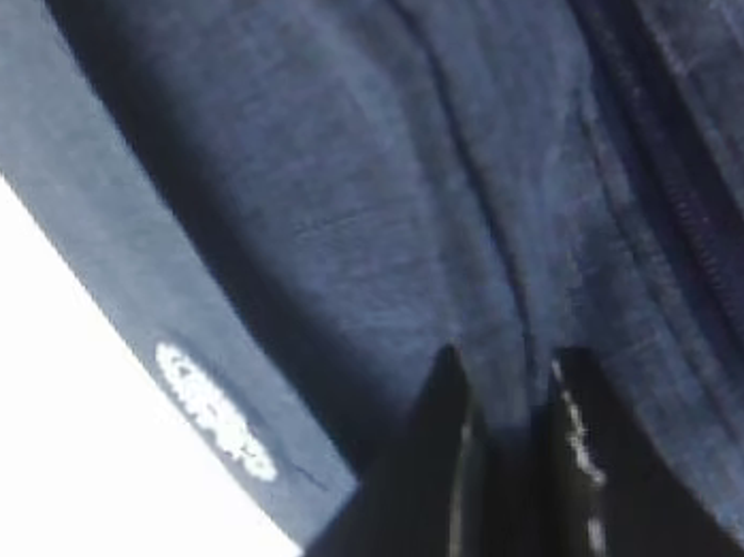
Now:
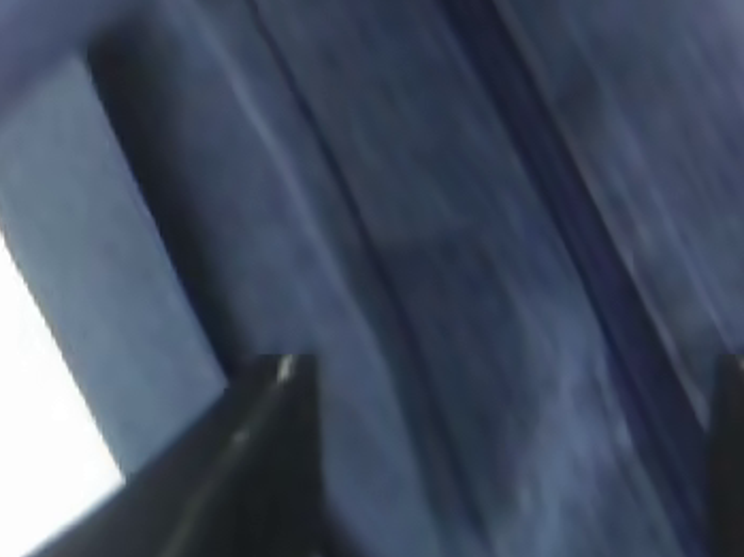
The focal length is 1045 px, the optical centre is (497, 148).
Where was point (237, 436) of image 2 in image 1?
on the gripper
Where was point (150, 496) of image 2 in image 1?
on the gripper
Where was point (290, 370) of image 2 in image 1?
on the gripper
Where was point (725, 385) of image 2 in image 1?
on the gripper
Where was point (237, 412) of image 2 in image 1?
on the gripper
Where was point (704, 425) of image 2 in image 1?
on the gripper
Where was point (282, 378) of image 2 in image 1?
on the gripper
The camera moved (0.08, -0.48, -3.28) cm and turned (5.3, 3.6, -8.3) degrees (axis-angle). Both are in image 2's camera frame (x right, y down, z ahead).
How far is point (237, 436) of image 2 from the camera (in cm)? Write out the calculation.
Match in image 1: it moves with the camera, so can't triangulate
Depth by eye ~ 9.4 cm
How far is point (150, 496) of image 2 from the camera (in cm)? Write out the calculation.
Match in image 1: it moves with the camera, so can't triangulate
Depth by eye ~ 8.5 cm
